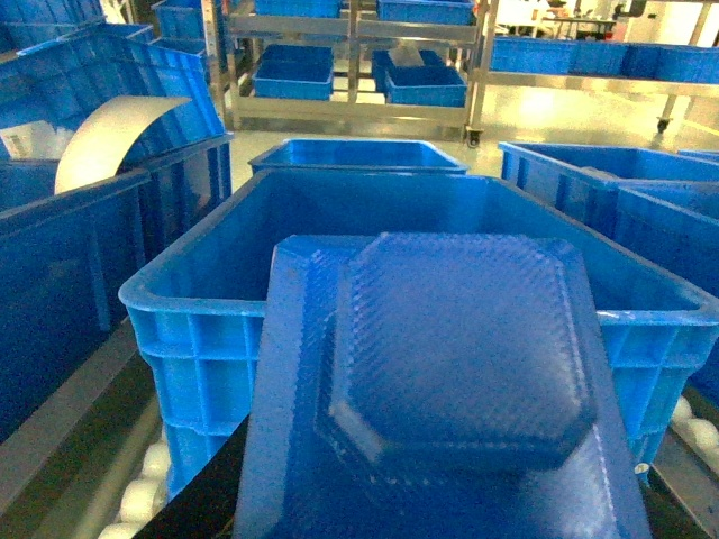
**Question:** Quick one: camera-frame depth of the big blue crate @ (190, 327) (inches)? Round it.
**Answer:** It's 8 inches away.

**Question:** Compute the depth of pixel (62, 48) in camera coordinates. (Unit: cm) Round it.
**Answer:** Close to 56 centimeters.

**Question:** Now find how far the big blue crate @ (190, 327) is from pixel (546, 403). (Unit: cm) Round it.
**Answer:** Best guess: 18 centimeters.

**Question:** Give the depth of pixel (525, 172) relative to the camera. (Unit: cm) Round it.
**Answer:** Looks like 90 centimeters.

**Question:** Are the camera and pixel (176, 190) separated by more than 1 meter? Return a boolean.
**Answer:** False

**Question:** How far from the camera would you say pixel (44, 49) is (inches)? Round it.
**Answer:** Its depth is about 22 inches.

